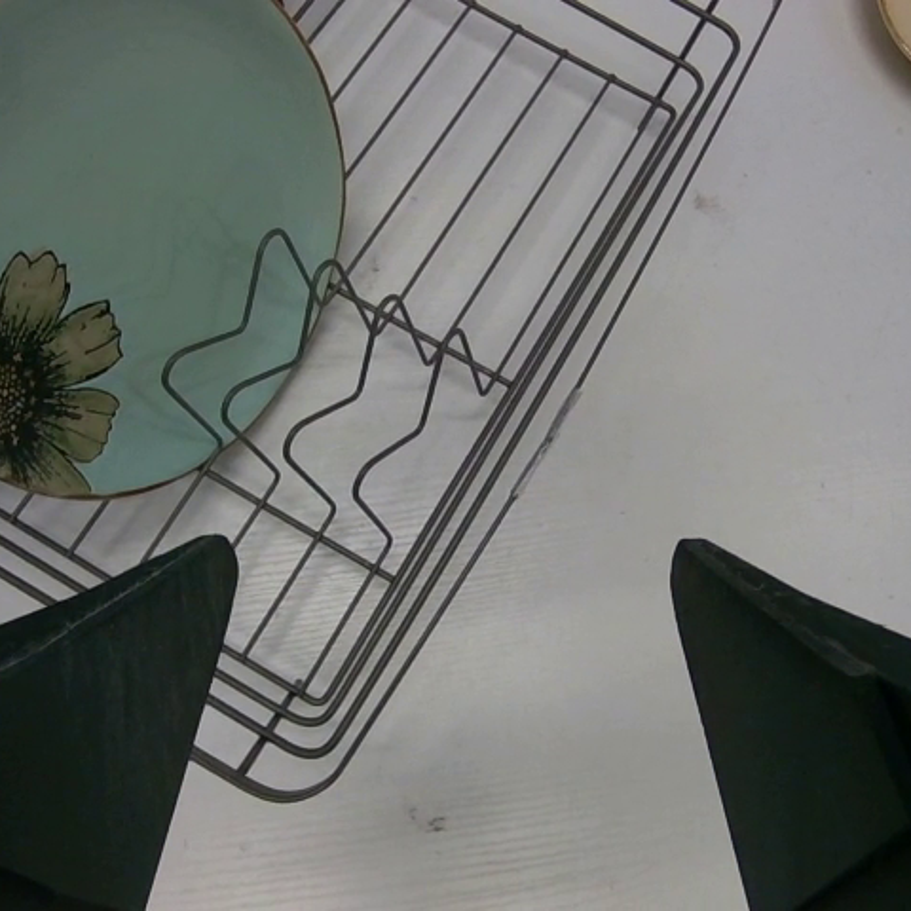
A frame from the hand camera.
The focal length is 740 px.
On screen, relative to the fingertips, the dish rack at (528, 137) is higher.
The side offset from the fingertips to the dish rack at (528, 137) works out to 3.1 centimeters to the right.
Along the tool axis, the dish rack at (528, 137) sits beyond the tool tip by 32.7 centimeters.
